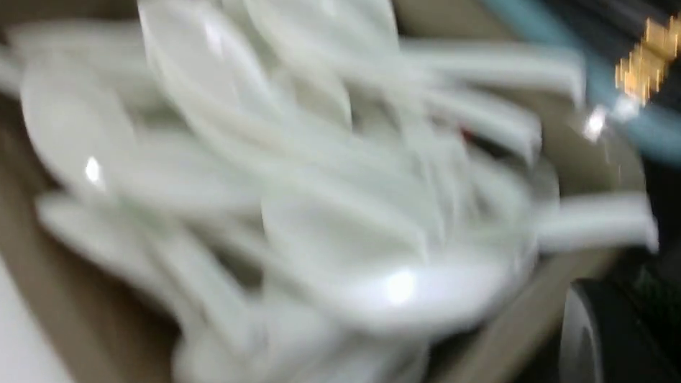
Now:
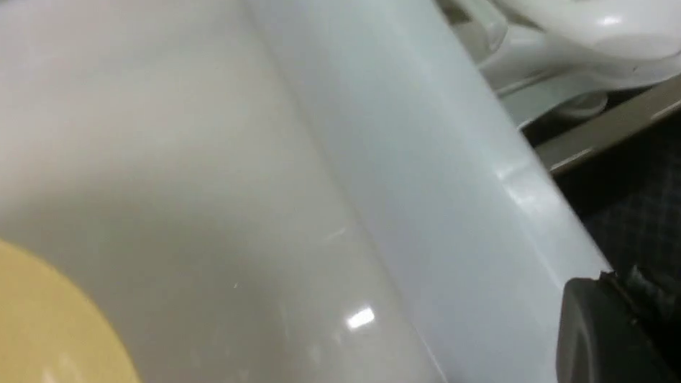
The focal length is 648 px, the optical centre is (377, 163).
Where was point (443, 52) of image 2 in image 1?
out of view
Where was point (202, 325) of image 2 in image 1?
out of view
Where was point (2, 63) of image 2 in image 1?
out of view
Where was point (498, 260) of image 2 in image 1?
out of view
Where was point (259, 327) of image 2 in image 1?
out of view
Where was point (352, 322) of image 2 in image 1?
out of view
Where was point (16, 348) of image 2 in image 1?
out of view
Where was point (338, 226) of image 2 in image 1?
out of view
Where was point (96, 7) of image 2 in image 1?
out of view
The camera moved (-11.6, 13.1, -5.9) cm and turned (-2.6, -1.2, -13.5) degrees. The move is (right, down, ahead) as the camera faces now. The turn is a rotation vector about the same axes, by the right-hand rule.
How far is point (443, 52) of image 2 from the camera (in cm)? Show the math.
Same point in image 1: out of view, so can't triangulate
Depth by eye ~ 24.4 cm
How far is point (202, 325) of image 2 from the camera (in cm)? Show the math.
Same point in image 1: out of view, so can't triangulate
Depth by eye ~ 33.3 cm
